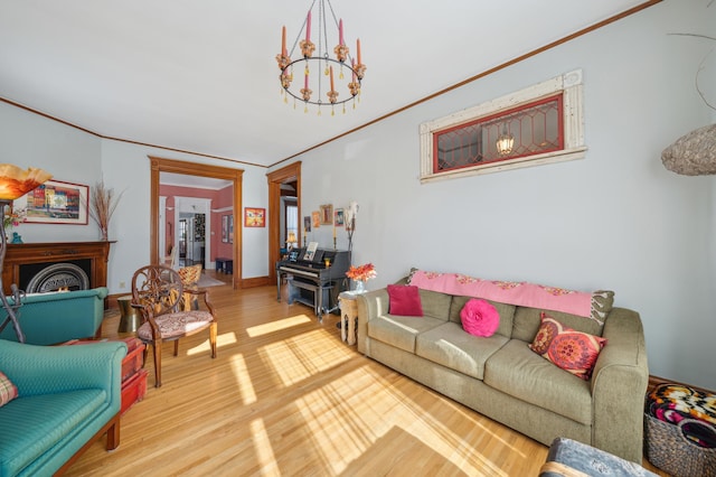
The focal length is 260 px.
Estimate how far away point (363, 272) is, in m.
3.312
